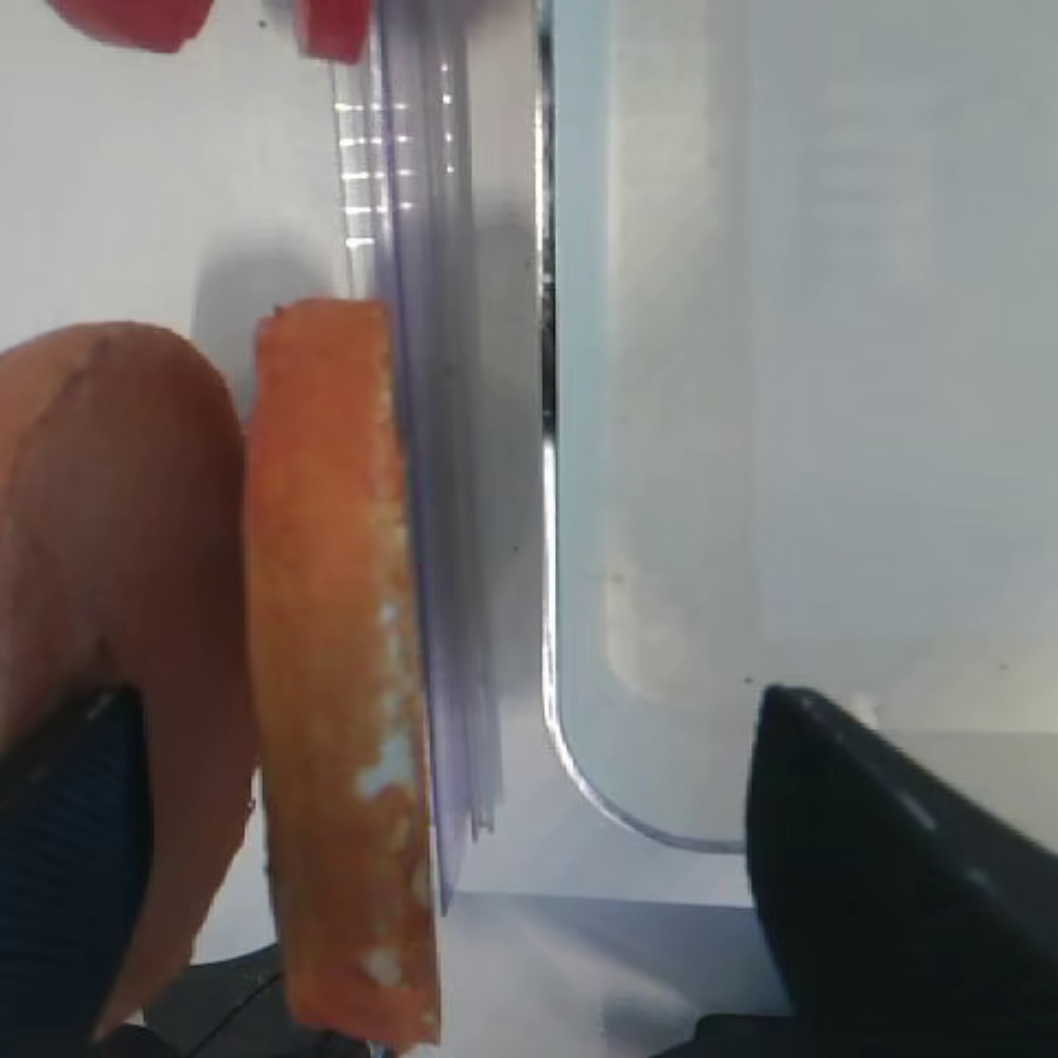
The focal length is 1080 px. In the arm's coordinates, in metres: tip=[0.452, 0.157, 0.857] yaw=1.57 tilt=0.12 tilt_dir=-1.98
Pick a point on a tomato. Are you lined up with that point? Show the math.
Tomato: at (144, 34)
Going straight down, the gripper lands at: (448, 728)
Offset right in the image: about -0.038 m
Offset up in the image: about 0.075 m
Image right, in the arm's axes = (cos(yaw), sin(yaw)) = (cos(1.57), sin(1.57)) = (0.001, 1.000)
Image up, in the arm's axes = (-sin(yaw), cos(yaw)) = (-1.000, 0.001)
Move = offset right * image right + offset up * image up = -0.038 * (0.001, 1.000) + 0.075 * (-1.000, 0.001) = (-0.075, -0.038) m
Target = tip + move = (0.452, 0.157) + (-0.075, -0.038) = (0.377, 0.119) m
Length of the move = sqrt((-0.075)^2 + (-0.038)^2) = 0.084 m
Lined up (within 0.02 m)? 0.084 >= 0.02, so no
